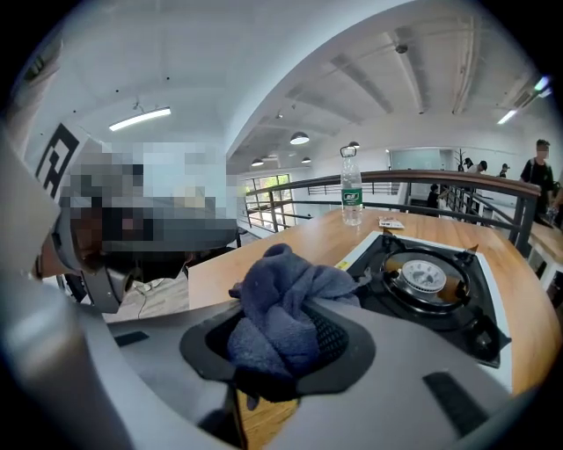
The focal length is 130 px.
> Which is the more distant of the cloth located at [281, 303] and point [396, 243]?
point [396, 243]
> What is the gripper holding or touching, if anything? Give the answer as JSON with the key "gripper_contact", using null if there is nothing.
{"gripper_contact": "bunched dark blue cloth"}
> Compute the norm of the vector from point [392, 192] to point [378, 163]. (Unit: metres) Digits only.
1.25
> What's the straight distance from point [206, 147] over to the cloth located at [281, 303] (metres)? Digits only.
3.94
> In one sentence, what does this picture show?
A wide-angle view from a gripper shows a wooden table with a gas stove and a clear bottle on it, a bunched dark cloth at the gripper, and a bright white room with people in the background.
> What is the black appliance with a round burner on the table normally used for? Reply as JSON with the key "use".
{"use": "cooking or heating food"}
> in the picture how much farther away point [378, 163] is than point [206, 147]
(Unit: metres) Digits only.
1.39
